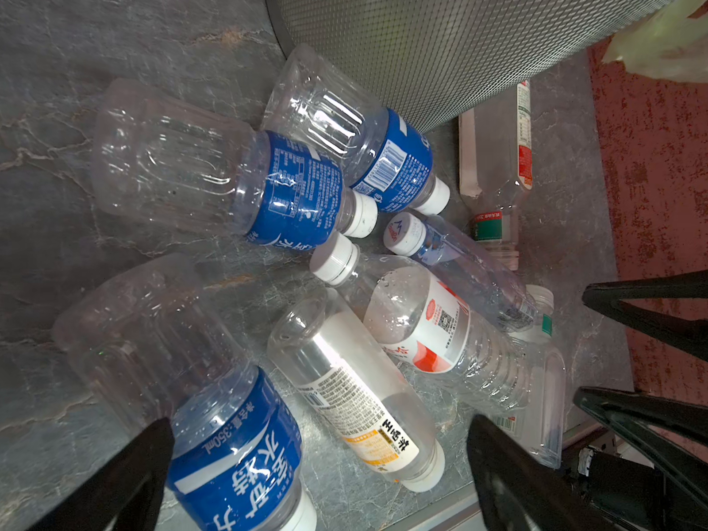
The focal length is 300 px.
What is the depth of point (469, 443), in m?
0.09
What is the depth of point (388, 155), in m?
0.20
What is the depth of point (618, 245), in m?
0.60
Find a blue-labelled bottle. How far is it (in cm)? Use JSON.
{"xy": [186, 170], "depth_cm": 13.8}
